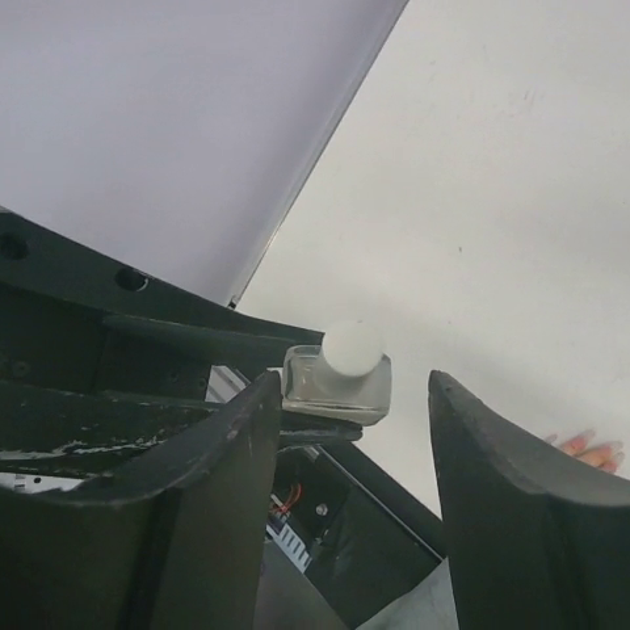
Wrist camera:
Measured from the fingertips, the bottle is 0.2 in away.
